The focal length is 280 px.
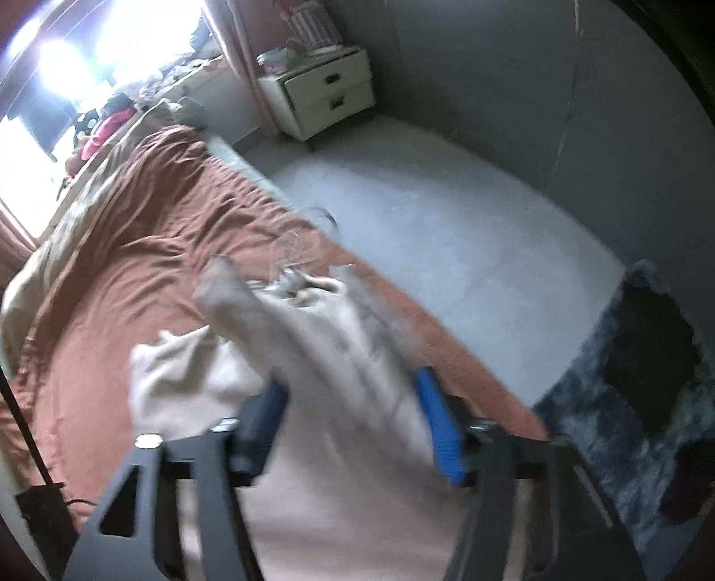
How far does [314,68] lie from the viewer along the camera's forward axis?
950 millimetres

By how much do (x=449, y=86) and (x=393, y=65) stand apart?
0.320m

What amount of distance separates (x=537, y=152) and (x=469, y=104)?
352 millimetres

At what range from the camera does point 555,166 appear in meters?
0.797

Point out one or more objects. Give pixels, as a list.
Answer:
- bunched garment [322, 339]
- white two-drawer nightstand [325, 96]
- bed cover [148, 233]
- grey floor [425, 214]
- dark shaggy rug [634, 380]
- bright window [90, 53]

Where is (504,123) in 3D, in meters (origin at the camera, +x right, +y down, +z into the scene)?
(0.620, -0.711, 0.847)

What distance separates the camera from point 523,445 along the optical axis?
0.065m

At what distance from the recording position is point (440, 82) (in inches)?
35.99

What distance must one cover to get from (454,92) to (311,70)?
64.4cm

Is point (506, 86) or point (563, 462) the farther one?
point (506, 86)

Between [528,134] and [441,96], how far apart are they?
1.422ft

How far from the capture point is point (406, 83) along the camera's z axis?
105.0cm

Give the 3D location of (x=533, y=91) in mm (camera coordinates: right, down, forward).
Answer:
(648, -735, 625)

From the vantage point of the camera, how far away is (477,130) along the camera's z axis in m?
0.992

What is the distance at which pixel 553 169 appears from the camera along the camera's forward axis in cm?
81.7

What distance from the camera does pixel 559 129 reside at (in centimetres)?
66.2
